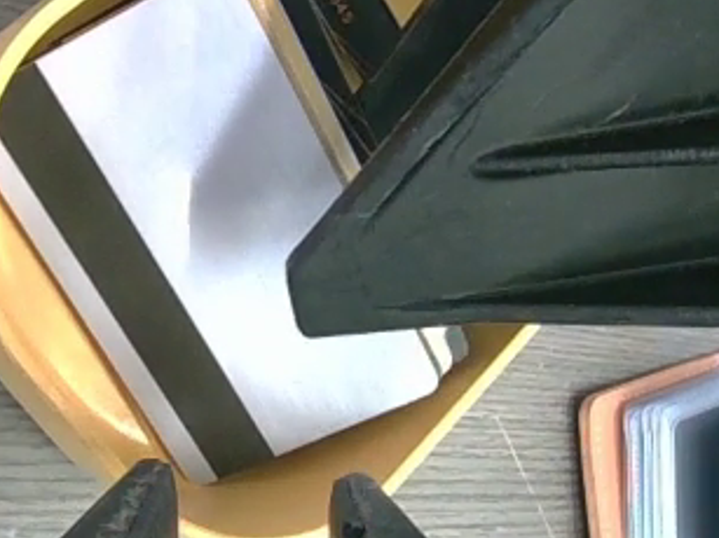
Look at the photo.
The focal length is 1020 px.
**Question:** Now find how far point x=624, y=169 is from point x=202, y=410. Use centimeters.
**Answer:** The direct distance between point x=202, y=410 and point x=624, y=169 works out to 8.8 cm.

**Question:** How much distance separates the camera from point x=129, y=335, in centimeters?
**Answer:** The distance between the lens and point x=129, y=335 is 18.2 cm.

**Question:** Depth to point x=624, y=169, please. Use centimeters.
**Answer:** Seen from the camera, point x=624, y=169 lies at a depth of 14.0 cm.

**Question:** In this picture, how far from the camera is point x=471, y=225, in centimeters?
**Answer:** Relative to the camera, point x=471, y=225 sits at a depth of 14.3 cm.

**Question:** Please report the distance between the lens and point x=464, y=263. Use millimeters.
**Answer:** In this image, the depth of point x=464, y=263 is roughly 146 mm.

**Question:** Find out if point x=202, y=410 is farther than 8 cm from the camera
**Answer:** yes

